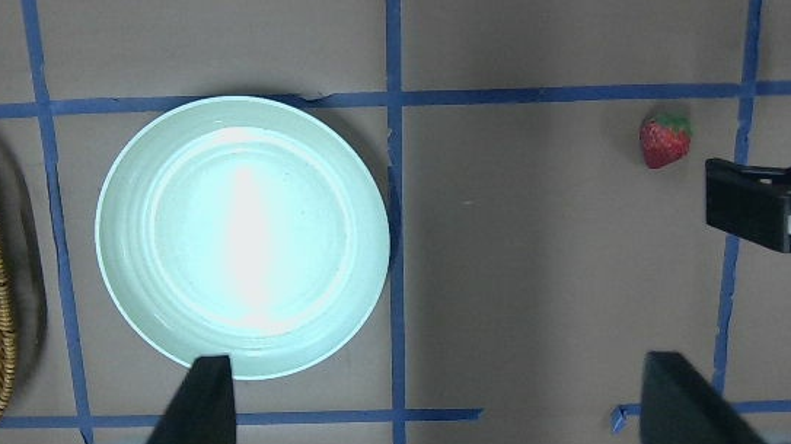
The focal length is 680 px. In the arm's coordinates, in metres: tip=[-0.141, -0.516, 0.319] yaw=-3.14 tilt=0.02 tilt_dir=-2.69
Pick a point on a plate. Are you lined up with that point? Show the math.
Plate: pixel (241, 224)
Spot straight below the gripper: (406, 173)
Gap right in the picture: about -0.115 m
Gap up in the picture: about -0.034 m
Picture right, in the arm's axes = (cos(yaw), sin(yaw)) = (cos(-3.14), sin(-3.14)) = (-1.000, -0.002)
Picture up, in the arm's axes = (-sin(yaw), cos(yaw)) = (0.002, -1.000)
Move = gap right * picture right + gap up * picture up = -0.115 * (-1.000, -0.002) + (-0.034) * (0.002, -1.000) = (0.115, 0.034) m
New position = tip + move = (-0.141, -0.516) + (0.115, 0.034) = (-0.026, -0.482) m
Distance to move = sqrt(0.115^2 + 0.034^2) = 0.120 m
Lined up (within 0.02 m)? 0.120 >= 0.02, so no
